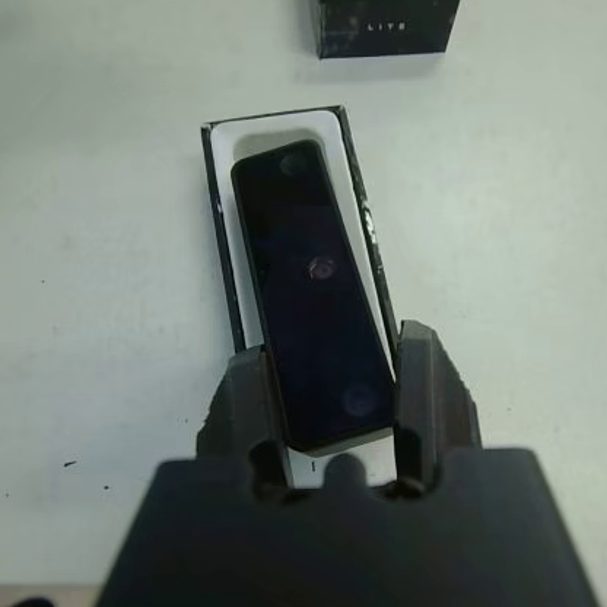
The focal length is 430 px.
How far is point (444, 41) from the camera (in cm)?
17.5
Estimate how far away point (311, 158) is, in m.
0.134
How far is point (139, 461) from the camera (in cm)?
13.9
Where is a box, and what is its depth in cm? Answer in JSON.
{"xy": [361, 19], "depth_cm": 16.2}
